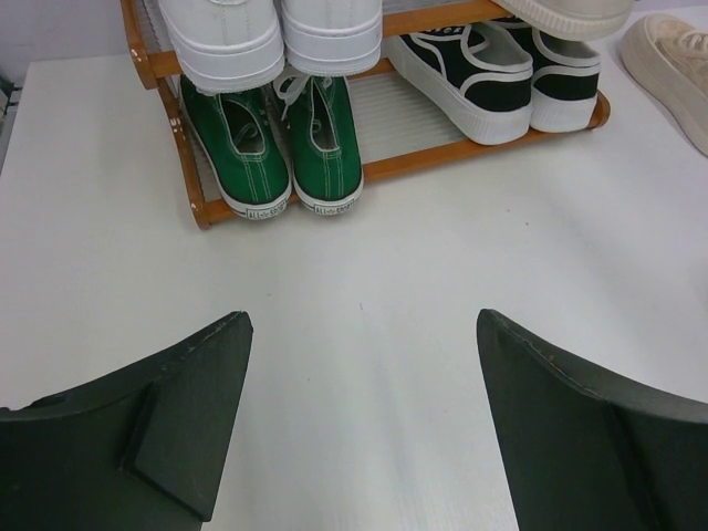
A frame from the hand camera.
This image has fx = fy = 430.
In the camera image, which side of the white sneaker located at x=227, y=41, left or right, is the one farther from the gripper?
left

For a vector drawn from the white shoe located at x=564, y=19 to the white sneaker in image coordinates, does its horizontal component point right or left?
left

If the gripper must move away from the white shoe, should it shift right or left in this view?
left

